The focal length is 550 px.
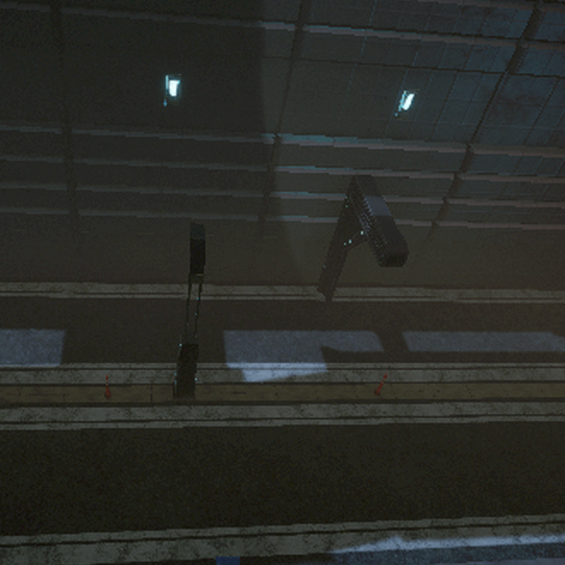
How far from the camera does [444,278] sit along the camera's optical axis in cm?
2167

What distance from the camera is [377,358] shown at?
61.0 ft

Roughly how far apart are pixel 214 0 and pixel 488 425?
14268mm

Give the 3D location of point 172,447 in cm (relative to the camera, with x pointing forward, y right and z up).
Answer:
(1478, -309, -450)

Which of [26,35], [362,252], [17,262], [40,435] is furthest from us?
[362,252]

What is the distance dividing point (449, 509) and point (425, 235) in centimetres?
879

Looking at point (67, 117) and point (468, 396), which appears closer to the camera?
point (67, 117)

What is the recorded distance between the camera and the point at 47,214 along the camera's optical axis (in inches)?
636

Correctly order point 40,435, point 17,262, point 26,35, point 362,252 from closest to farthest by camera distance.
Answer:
1. point 26,35
2. point 40,435
3. point 17,262
4. point 362,252

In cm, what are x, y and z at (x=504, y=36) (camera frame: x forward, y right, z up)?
(1505, 566, 643)

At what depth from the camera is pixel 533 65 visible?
51.9 ft

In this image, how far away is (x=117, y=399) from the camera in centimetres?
1543

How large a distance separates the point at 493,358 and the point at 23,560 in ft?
50.9

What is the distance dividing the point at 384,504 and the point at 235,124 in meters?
11.1

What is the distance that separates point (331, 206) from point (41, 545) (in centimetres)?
1254

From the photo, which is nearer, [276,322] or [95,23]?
[95,23]

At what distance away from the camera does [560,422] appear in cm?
1821

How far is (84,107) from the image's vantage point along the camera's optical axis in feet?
46.8

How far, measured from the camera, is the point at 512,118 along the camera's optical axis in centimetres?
1717

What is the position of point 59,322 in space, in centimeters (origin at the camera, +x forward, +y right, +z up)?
(1700, -730, -129)

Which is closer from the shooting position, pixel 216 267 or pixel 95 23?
pixel 95 23

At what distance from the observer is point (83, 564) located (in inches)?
482

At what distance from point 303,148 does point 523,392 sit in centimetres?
1054
